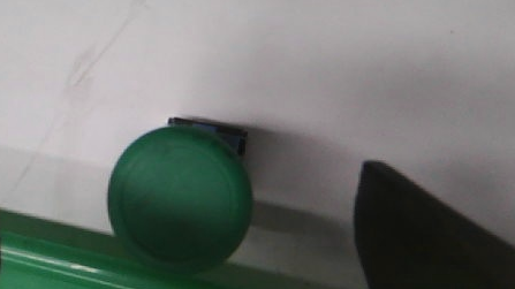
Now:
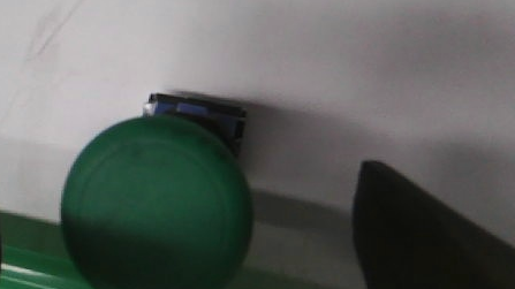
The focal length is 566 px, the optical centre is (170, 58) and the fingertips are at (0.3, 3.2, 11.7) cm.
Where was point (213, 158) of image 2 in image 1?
[223, 155]
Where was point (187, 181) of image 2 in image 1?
[203, 173]
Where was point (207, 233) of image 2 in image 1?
[218, 212]
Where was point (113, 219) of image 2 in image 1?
[148, 201]
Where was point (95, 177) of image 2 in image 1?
[134, 170]
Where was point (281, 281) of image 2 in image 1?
[277, 275]
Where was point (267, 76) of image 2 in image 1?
[265, 105]
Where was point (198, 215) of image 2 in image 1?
[211, 199]
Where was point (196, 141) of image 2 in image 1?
[210, 143]
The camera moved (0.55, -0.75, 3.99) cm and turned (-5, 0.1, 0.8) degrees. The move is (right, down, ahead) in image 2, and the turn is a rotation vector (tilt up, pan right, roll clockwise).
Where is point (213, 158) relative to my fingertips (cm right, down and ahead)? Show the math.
Same point in image 1: (223, 155)
Lens distortion: small
Without the rotation = (223, 155) rotated by (5, -0.1, -0.8) degrees = (222, 104)
Parallax in y = 104 − 158 = -54 px
Pixels from centre = 104 − 58 = 46 px
Depth = (focal length × move down − pixels from centre × move ahead) ÷ parallax = (566 × (-0.75) − 46 × 3.99) ÷ (-54) = (-424.5 − 183.54) ÷ (-54) = -608.04 ÷ (-54) = 11.3 cm
Right of the camera = (x − centre x) × depth ÷ focal length = (213 − 170) × 11.3 ÷ 566 = 0.9 cm
Down from the camera = (y − centre y) × depth ÷ focal length = (158 − 58) × 11.3 ÷ 566 = 2.0 cm
Offset = (right, down, depth) − fingertips = (0.9, 2.0, 11.3) − (0.3, 3.2, 11.7) = (0.6, -1.2, -0.4) cm
Would closing now pinch that exact spot? maybe
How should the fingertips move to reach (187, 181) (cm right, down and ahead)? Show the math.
Same point in image 1: (203, 173)
Lens distortion: small
Without the rotation = (203, 173) rotated by (5, -0.1, -0.8) degrees = (203, 122)
Parallax in y = 122 − 181 = -59 px
Pixels from centre = 122 − 58 = 64 px
Depth = (focal length × move down − pixels from centre × move ahead) ÷ parallax = (566 × (-0.75) − 64 × 3.99) ÷ (-59) = (-424.5 − 255.36) ÷ (-59) = -679.86 ÷ (-59) = 11.5 cm
Right of the camera = (x − centre x) × depth ÷ focal length = (187 − 170) × 11.5 ÷ 566 = 0.3 cm
Down from the camera = (y − centre y) × depth ÷ focal length = (181 − 58) × 11.5 ÷ 566 = 2.5 cm
Offset = (right, down, depth) − fingertips = (0.3, 2.5, 11.5) − (0.3, 3.2, 11.7) = (0.0, -0.7, -0.2) cm
Would closing now pinch that exact spot? yes
